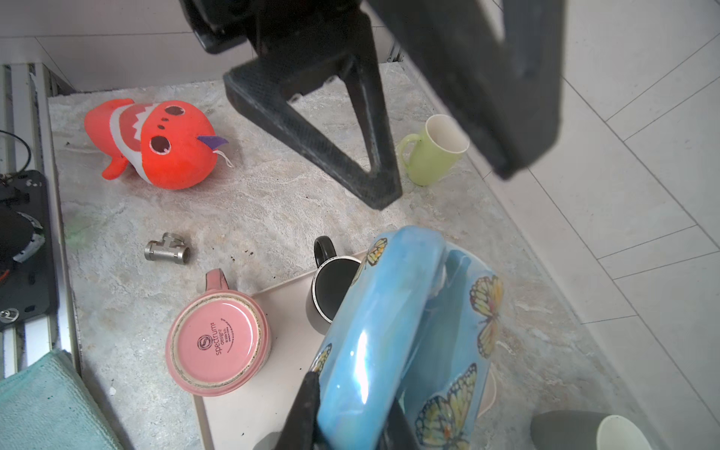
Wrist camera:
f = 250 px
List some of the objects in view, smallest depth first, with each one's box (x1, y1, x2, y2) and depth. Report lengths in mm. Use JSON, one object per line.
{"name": "pink mug", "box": [165, 268, 272, 396], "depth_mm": 232}
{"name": "black mug", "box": [306, 236, 361, 335], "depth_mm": 299}
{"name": "beige tray", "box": [193, 272, 496, 450], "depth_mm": 304}
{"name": "gray mug", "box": [531, 410, 651, 450], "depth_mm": 328}
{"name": "red shark plush toy", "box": [84, 99, 232, 190], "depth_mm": 330}

